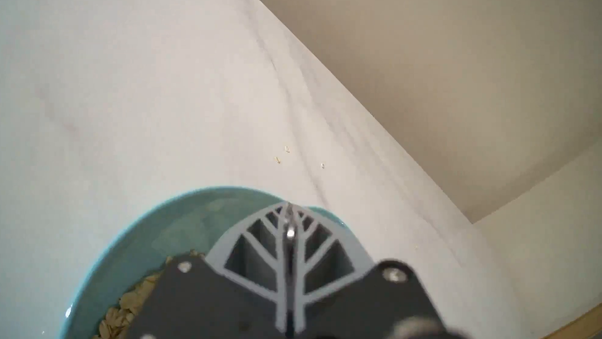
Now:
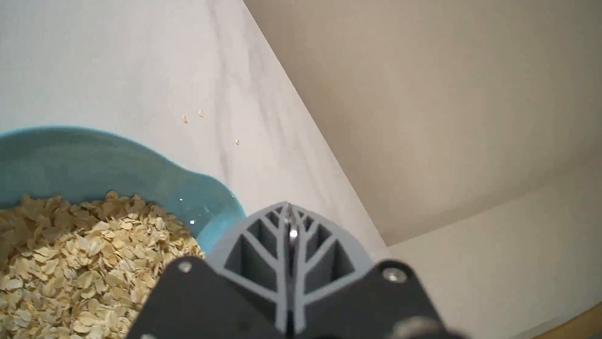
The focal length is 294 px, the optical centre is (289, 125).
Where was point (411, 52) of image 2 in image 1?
[456, 24]
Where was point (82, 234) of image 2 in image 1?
hidden
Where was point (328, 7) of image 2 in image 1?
[362, 3]
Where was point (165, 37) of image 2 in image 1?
[237, 86]
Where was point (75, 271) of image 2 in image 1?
hidden
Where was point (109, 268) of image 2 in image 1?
hidden
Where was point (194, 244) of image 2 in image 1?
hidden
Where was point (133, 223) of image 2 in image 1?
hidden
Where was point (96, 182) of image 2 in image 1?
hidden
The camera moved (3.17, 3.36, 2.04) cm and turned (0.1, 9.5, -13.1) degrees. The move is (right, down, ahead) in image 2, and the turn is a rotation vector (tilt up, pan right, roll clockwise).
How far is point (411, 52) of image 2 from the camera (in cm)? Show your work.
Match in image 1: (456, 24)
Lens distortion: too large to triangulate
Depth ≈ 91.0 cm
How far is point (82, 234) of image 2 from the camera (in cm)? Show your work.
Match in image 1: hidden, so can't triangulate
Depth ≈ 14.1 cm
